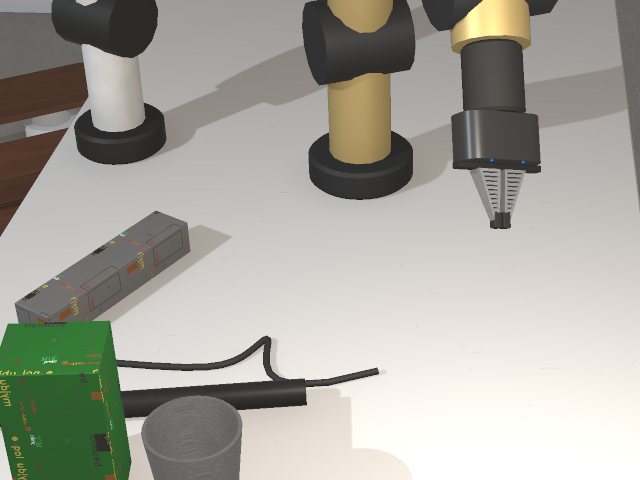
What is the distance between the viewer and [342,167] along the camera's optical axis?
1533mm

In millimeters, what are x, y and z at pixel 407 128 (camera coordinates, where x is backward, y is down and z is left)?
(-1681, -141, -111)

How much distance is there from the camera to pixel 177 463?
40.03 inches

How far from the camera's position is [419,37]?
75.35 inches

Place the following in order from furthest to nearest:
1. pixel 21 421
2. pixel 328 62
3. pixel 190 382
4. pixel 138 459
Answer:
pixel 328 62
pixel 190 382
pixel 138 459
pixel 21 421

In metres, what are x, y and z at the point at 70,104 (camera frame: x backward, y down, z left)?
(-2.568, -0.262, 0.482)

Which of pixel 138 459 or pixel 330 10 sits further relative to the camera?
pixel 330 10

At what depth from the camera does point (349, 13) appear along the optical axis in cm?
142.8

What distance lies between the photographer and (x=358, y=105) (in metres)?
1.497

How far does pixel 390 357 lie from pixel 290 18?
0.839m

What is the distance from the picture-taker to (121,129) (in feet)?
5.336

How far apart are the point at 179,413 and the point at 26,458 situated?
12.9 centimetres

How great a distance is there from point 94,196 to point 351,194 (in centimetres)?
30.4

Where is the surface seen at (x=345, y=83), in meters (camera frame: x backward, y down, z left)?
(-1.486, -0.175, -0.029)

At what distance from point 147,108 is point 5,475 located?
0.636m

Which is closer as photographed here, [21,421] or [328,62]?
[21,421]

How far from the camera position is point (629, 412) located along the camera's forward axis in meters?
1.205

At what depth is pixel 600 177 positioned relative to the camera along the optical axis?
1561mm

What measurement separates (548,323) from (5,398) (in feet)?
1.810

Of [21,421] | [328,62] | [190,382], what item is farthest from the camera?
[328,62]

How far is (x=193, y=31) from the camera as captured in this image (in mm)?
1962

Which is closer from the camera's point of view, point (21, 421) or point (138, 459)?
point (21, 421)

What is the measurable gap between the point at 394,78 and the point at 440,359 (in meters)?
0.621
